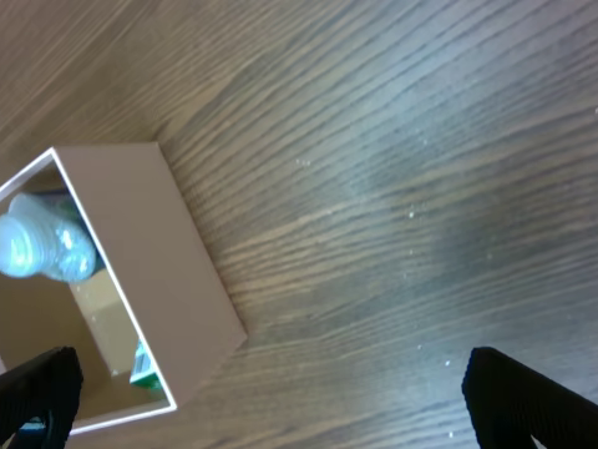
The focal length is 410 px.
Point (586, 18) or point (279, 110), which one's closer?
Point (586, 18).
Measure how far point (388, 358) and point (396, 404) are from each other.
Around 3.8 centimetres.
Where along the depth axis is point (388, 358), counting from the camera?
Around 30.9 centimetres.
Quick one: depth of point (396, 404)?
Around 31.4 centimetres.
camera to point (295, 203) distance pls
Around 30.8 centimetres.
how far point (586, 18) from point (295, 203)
Around 20.1 centimetres.
